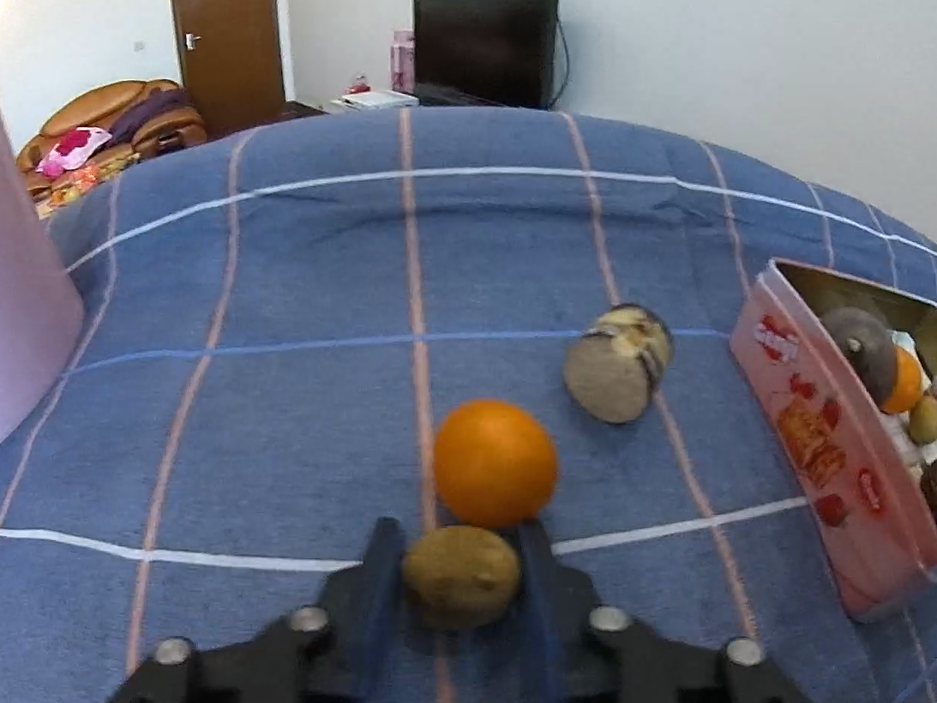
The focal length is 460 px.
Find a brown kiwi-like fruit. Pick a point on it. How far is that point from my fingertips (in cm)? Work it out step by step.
Where the fingertips would meet: at (457, 537), depth: about 13.1 cm
Brown kiwi-like fruit: at (462, 576), depth: about 10.0 cm
Ahead = object depth - fingertip depth = 10.0 - 13.1 = -3.1 cm
Right of the fingertips: about 0.1 cm
Down from the fingertips: about 0.1 cm
Distance = sqrt(ahead^2 + right^2 + down^2) = sqrt((-3.1)^2 + 0.1^2 + 0.1^2) = 3.1 cm
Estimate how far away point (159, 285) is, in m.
0.198
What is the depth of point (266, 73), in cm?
282.5
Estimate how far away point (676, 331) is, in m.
0.192
